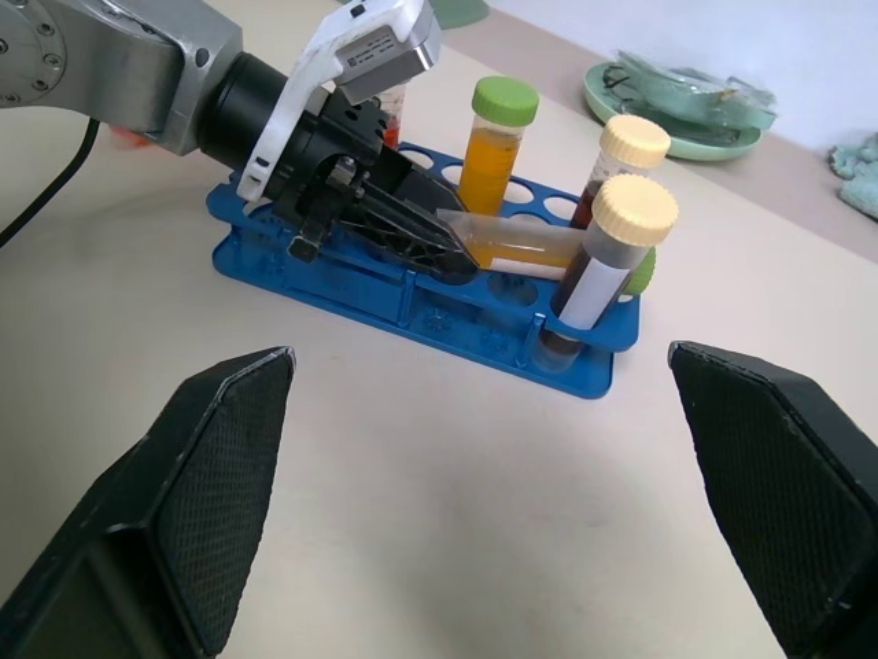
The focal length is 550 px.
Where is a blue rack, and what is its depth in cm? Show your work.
Position in the image: (346, 284)
Edges: (230, 231), (621, 351)
Size in the image = √((621 − 230)² + (351 − 231)²) = 409 px
True size ≈ 23.5 cm
Depth = focal length × true size / size in the image = 550 × 23.5 / 409 = 31.6 cm
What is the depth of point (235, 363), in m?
0.08
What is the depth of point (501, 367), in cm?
30.5
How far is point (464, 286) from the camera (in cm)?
28.2
